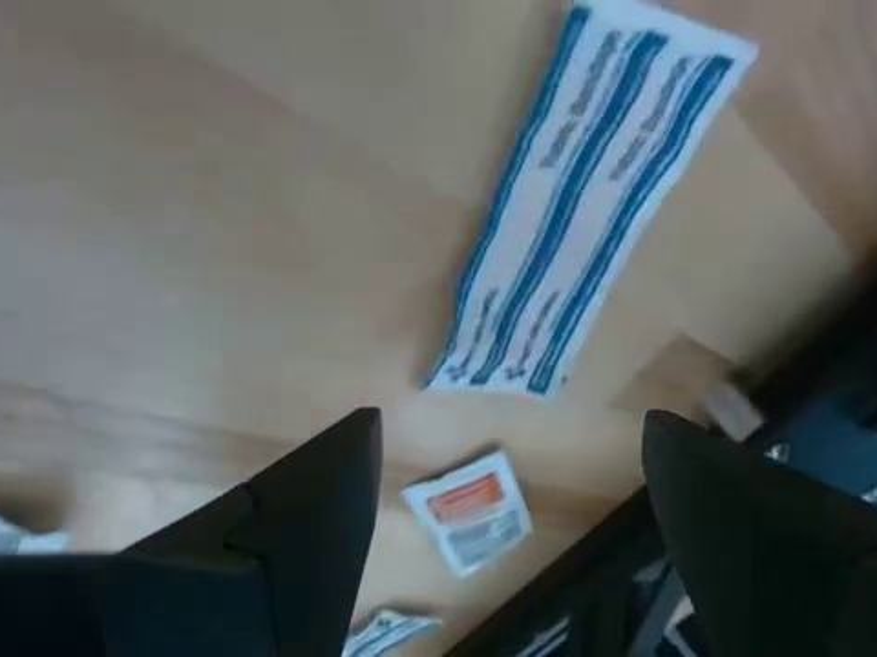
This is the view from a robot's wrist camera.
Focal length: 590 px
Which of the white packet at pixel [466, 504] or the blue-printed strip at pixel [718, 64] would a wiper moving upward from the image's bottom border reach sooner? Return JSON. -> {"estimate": "the white packet"}
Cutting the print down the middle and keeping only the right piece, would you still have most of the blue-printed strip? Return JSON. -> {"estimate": "yes"}
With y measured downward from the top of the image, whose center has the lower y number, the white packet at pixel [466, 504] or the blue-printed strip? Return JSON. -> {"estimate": "the blue-printed strip"}
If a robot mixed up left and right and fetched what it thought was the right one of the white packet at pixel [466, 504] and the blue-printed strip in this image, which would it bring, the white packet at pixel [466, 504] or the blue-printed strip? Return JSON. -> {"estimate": "the white packet"}
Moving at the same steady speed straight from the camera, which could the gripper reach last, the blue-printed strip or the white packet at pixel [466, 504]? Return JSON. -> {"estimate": "the white packet"}
